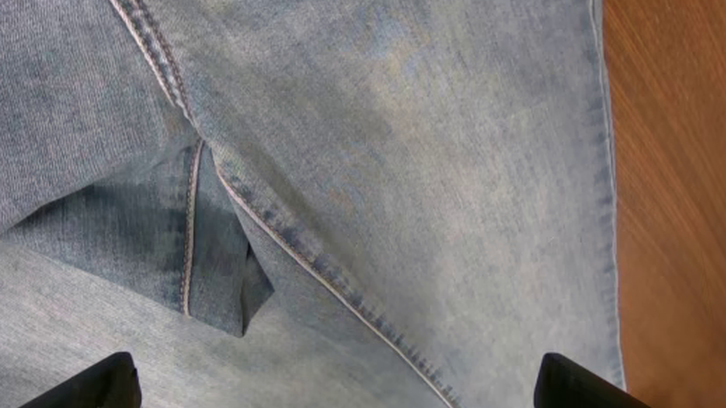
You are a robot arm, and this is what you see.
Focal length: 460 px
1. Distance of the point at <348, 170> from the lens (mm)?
234 mm.
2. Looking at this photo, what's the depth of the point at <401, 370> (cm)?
30.7 cm.
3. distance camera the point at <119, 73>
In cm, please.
17.4 cm.
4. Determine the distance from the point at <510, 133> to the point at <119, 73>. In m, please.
0.201 m.
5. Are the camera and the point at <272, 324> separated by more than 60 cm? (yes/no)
No.
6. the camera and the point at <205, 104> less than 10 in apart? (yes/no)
Yes.
